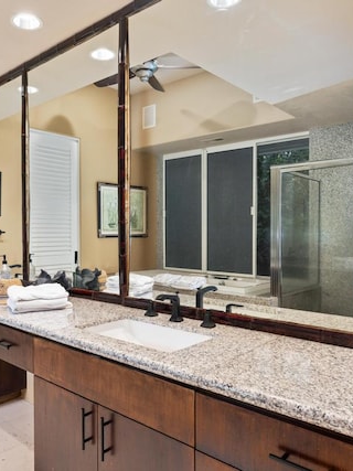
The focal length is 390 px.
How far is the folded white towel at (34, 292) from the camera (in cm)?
203.1
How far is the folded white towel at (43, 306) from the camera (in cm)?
199.6
